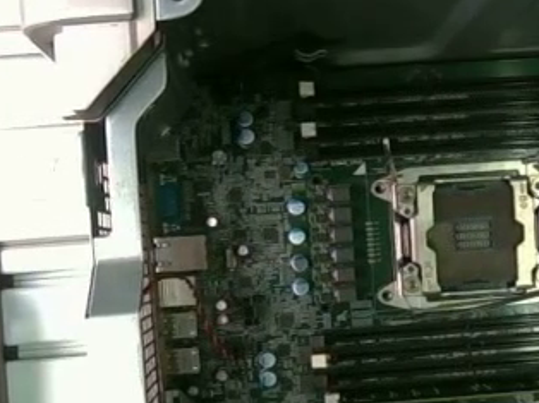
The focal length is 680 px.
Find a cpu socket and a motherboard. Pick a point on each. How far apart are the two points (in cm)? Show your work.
Cpu socket: at (472, 223), depth ≈ 35.0 cm
Motherboard: at (445, 283), depth ≈ 35.0 cm
Gap across the image ≈ 3.4 cm
Depth gap = 35.0 - 35.0 = 0.0 cm
Straight-line distance = √(gap across the image² + depth gap²) = √(3.4² + 0.0²) = 3.4 cm
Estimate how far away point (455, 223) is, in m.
0.35
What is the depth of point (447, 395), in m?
0.34
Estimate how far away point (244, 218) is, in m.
0.35
